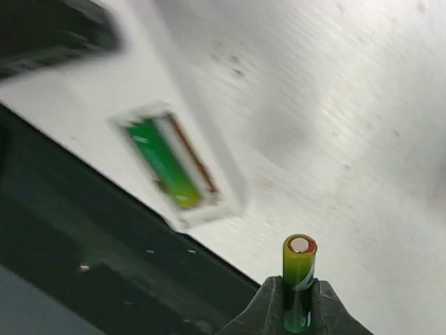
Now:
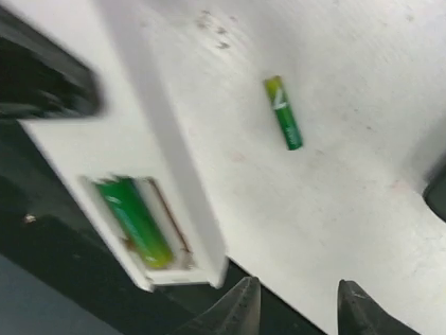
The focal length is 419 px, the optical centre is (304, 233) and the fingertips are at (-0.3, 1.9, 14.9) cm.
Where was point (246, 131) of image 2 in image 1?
[271, 156]
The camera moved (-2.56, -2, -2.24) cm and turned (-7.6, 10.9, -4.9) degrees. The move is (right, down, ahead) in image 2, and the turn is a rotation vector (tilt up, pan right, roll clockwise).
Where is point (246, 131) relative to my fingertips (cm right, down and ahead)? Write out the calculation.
In image 1: (271, 156)
Lens distortion: small
Corrected for the turn = (271, 156) rotated by (7.6, -10.9, 4.9) degrees = (196, 87)
Shift in x = 196 − 246 = -50 px
Pixels from centre = 196 − 304 = -108 px
Depth = (focal length × move right − pixels from centre × move ahead) ÷ shift = (419 × (-2.56) − (-108) × (-2.24)) ÷ (-50) = (-1072.64 − 241.92) ÷ (-50) = -1314.56 ÷ (-50) = 26.3 cm
Right of the camera = (x − centre x) × depth ÷ focal length = (246 − 304) × 26.3 ÷ 419 = -3.6 cm
Down from the camera = (y − centre y) × depth ÷ focal length = (131 − 233) × 26.3 ÷ 419 = -6.4 cm
Offset = (right, down, depth) − fingertips = (-3.6, -6.4, 26.3) − (-0.3, 1.9, 14.9) = (-3.3, -8.3, 11.4) cm
Between the fingers? no
